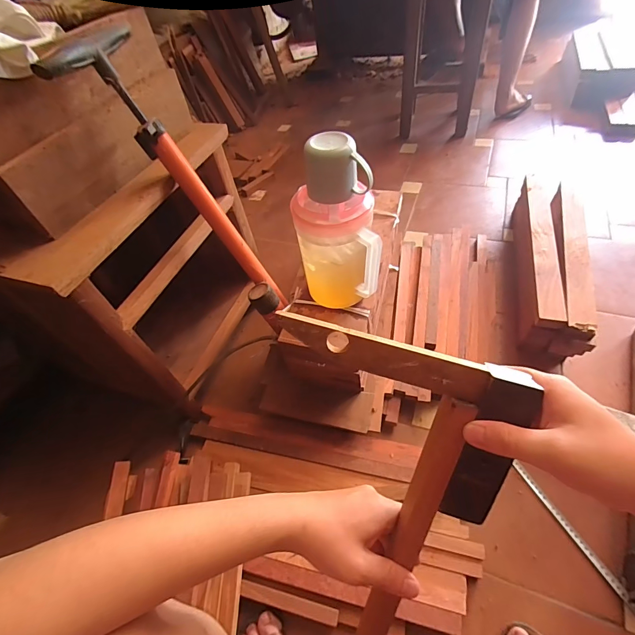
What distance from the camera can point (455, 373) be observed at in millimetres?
271

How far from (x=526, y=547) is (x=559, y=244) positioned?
0.685 metres

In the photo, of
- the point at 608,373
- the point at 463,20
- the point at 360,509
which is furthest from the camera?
the point at 463,20

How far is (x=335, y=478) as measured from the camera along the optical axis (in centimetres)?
72.9

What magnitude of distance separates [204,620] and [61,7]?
2.763 ft

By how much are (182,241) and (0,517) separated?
0.727 m

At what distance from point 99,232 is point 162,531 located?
0.439 m

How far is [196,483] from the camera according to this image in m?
0.619

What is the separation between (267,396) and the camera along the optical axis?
806mm

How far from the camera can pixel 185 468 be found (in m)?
0.695

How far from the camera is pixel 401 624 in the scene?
0.573 metres

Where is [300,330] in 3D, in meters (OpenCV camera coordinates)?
(-0.014, 0.011, 0.284)

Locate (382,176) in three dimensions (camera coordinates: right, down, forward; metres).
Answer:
(0.263, -0.575, 1.438)

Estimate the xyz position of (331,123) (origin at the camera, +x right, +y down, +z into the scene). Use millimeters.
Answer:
(74, -1032, 1878)

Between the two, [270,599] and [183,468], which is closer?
[270,599]

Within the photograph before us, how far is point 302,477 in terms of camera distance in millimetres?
740

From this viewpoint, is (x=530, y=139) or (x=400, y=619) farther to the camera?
(x=530, y=139)

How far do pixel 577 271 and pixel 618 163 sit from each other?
1.011 metres

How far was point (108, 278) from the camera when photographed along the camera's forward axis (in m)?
0.938

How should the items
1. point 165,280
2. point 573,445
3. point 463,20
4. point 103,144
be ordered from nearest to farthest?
point 573,445 < point 103,144 < point 165,280 < point 463,20

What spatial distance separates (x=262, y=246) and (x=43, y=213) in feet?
2.418

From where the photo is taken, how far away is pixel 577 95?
5.291 ft

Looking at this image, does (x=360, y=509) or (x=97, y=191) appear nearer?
(x=360, y=509)
